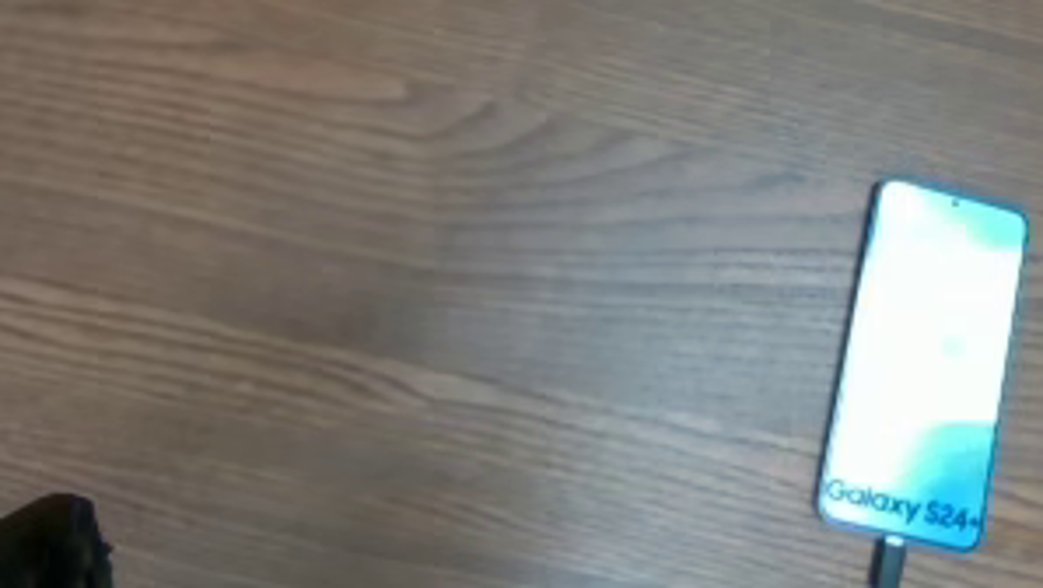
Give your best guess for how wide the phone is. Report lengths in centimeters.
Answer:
7.5
